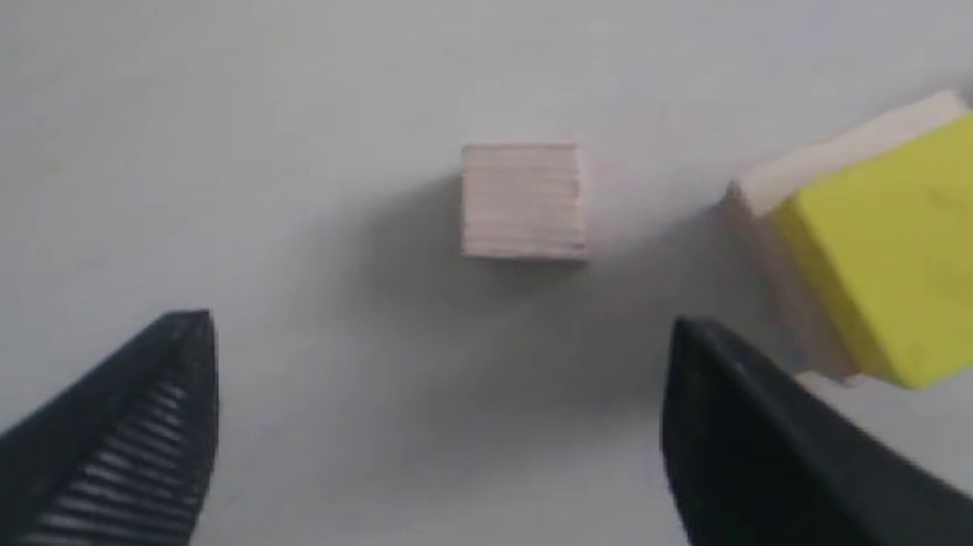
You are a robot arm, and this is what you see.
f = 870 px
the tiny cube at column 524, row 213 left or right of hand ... Right.
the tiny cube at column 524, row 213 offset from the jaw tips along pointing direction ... 0.225 m.
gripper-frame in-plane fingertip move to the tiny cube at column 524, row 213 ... 0.033 m to the right / 0.080 m down.
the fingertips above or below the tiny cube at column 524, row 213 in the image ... Below.
